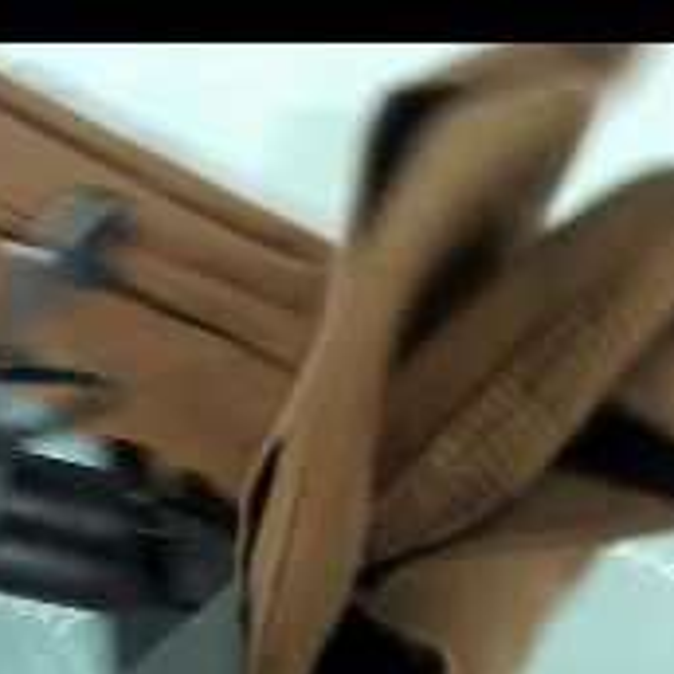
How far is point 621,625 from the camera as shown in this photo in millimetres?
414

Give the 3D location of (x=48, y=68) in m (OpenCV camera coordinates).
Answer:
(-0.163, -0.152, 0.514)

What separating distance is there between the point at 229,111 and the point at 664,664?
1.138 feet

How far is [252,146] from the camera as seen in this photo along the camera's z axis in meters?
0.481

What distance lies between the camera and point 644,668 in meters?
0.409

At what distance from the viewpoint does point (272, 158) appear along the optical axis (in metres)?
0.477

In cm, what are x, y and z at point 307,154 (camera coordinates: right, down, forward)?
(-1.6, -9.3, 47.4)

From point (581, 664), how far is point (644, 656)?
27mm

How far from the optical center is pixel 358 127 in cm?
46.6

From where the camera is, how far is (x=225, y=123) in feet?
1.601

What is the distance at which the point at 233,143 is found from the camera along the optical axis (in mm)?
484

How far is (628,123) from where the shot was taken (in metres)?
0.431

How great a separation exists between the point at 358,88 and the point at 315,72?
0.084ft

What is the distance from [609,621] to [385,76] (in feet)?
0.931

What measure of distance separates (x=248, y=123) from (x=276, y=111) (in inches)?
0.62

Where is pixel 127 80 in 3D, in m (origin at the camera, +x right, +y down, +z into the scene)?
(-0.117, -0.142, 0.506)

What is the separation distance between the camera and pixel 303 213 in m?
0.465
